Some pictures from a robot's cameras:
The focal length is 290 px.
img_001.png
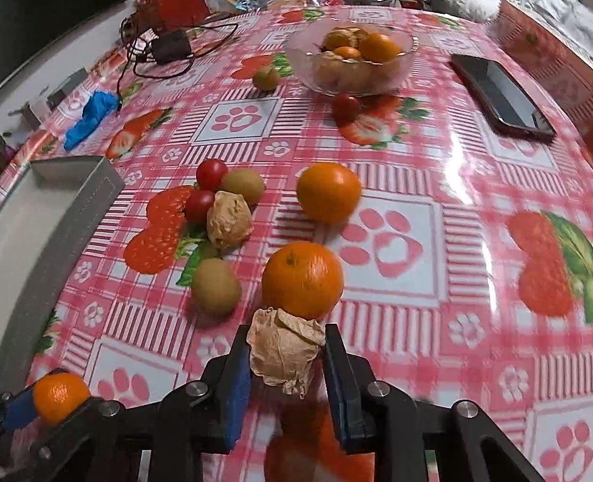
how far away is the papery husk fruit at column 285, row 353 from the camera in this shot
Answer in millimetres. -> 98
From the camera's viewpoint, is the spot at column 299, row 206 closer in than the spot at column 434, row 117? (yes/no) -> Yes
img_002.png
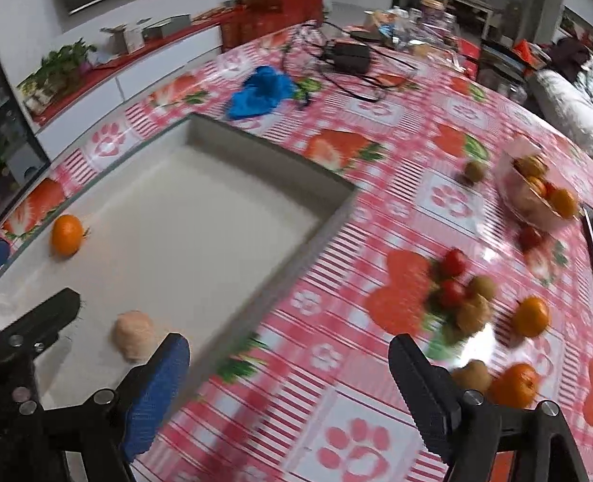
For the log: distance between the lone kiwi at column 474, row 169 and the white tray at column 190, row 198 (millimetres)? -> 287
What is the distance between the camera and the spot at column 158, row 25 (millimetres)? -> 1360
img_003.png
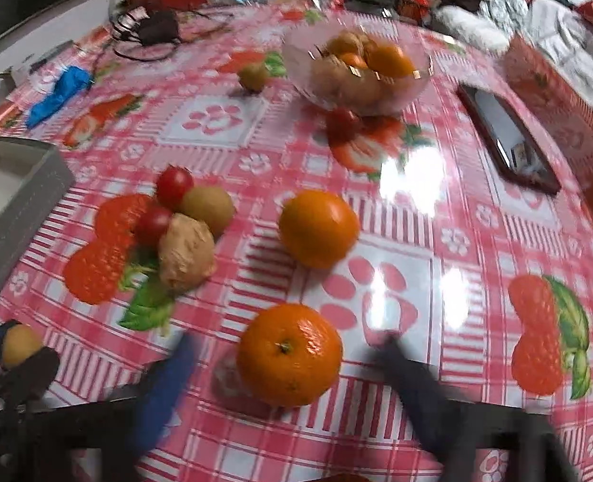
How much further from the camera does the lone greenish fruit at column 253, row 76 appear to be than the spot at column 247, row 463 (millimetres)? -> 125
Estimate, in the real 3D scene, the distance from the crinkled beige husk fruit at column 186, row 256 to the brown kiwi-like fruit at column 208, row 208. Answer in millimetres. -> 26
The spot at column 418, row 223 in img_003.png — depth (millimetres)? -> 155
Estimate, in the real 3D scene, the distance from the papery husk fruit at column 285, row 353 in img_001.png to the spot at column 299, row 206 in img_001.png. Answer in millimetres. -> 100
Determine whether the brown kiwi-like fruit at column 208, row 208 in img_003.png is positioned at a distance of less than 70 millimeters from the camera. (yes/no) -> No
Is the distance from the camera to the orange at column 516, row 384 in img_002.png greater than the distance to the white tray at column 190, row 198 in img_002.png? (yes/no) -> No
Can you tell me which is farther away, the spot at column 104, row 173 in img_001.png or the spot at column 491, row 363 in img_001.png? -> spot at column 104, row 173 in img_001.png
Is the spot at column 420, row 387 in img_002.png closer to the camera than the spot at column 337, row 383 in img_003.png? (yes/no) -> Yes
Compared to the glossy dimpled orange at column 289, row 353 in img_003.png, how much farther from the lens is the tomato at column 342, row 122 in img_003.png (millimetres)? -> 93
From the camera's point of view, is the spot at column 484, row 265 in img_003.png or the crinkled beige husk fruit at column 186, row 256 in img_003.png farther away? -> spot at column 484, row 265 in img_003.png
